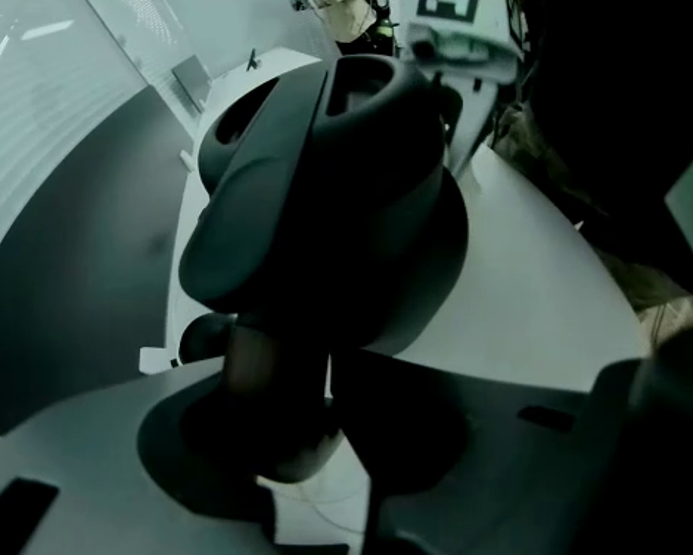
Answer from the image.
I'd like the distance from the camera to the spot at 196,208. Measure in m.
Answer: Around 0.393 m.
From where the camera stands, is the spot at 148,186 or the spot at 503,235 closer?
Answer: The spot at 503,235.
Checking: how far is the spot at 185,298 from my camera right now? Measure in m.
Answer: Around 0.302 m.
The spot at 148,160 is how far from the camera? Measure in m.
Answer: Around 0.310 m.
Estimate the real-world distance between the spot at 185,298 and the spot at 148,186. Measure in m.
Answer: Around 0.248 m.
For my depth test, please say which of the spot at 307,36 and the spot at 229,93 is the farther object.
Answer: The spot at 307,36.
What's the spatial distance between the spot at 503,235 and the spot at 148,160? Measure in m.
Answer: Around 0.646 m.
